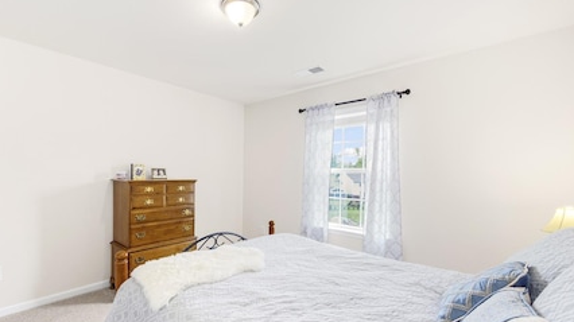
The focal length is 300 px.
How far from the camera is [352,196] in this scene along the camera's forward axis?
12.9 ft

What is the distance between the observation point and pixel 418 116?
3.40m

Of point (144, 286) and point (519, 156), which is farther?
point (519, 156)

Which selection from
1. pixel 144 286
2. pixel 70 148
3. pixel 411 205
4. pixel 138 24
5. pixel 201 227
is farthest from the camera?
pixel 201 227

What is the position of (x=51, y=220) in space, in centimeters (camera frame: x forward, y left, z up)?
(269, 236, -60)

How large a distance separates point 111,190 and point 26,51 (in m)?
1.54

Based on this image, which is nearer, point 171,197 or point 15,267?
point 15,267

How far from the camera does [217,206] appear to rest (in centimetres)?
446

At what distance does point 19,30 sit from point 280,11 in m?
2.19

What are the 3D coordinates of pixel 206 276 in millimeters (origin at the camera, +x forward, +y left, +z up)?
(1526, 440, -628)

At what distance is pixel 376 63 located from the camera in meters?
3.39

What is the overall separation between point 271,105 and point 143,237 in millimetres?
2641

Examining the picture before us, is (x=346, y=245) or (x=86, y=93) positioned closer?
(x=86, y=93)

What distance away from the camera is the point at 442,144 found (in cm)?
326

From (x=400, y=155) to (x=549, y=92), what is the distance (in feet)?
4.10

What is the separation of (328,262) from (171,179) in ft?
7.32

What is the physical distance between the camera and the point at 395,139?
345cm

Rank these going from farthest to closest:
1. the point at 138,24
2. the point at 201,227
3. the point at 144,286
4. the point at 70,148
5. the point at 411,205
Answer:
the point at 201,227, the point at 411,205, the point at 70,148, the point at 138,24, the point at 144,286

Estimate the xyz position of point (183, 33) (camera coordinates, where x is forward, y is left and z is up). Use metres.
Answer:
(2.50, 0.89, 1.07)

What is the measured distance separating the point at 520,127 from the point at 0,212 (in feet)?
15.3

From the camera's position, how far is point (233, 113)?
15.7 ft

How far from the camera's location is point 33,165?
102 inches

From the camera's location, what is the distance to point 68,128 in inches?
112
